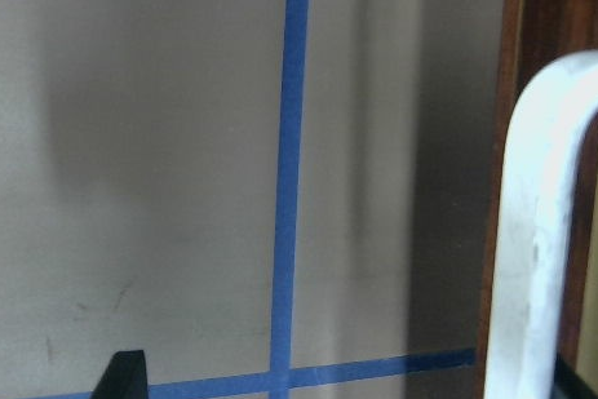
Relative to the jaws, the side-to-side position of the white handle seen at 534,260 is 4.4 cm right.
